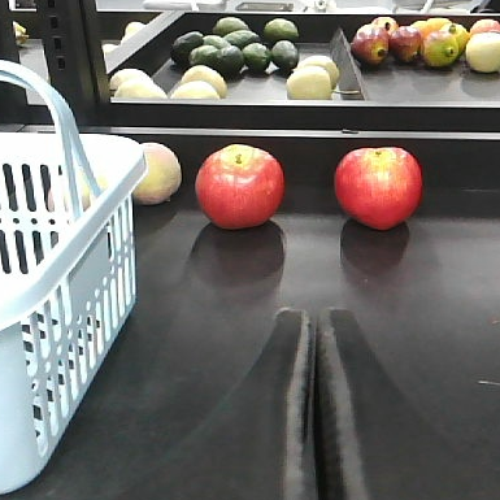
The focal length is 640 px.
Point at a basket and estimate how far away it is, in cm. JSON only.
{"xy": [3, 320], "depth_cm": 33.3}
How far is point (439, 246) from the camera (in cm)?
69.9
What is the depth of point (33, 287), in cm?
34.8
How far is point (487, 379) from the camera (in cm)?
50.5
